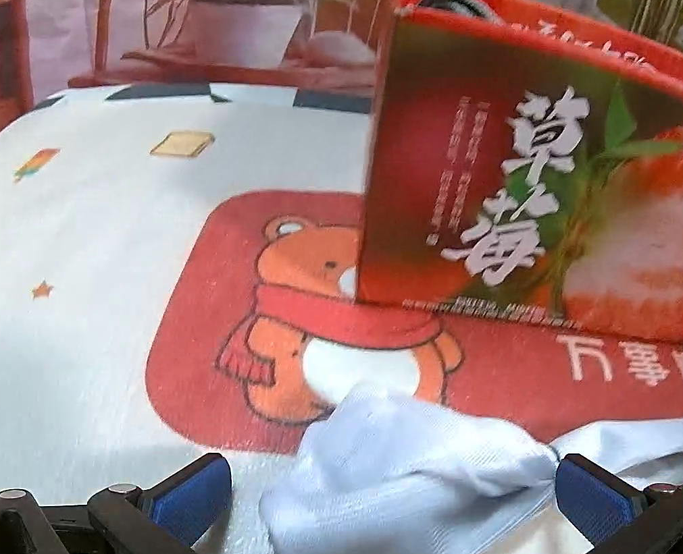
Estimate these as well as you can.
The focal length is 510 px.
Prompt: depth of the spot at (604,268)
I need it in inches. Just the number.
Response: 7.9

Prompt: What distance is the spot at (339,499) from the camera at? I need it in inches. Just the number.
Response: 4.7

Prompt: camera to the spot at (169,223) distance pls
I need it in inches. Just the number.
Response: 10.6

Prompt: Depth estimate for the spot at (244,38), please. I need it in inches. Just the number.
Response: 22.6

Prompt: Give the depth of the spot at (598,527) relative to the camera. I need it in inches. Just the number.
Response: 3.8

Prompt: Distance from the spot at (339,499) to the spot at (598,527)? I need it in inches. Just the number.
Response: 2.6

